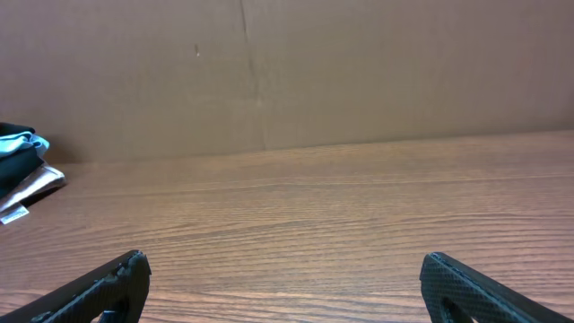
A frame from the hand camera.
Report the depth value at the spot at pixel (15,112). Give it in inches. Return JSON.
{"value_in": 26.0}
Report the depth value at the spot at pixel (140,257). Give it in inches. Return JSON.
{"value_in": 3.6}
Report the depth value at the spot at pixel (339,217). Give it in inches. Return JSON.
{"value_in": 16.2}
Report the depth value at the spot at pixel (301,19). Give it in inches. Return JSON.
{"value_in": 20.2}
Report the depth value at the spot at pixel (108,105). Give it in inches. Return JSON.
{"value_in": 24.8}
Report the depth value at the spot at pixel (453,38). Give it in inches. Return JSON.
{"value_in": 20.1}
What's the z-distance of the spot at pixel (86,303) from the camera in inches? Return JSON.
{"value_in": 2.6}
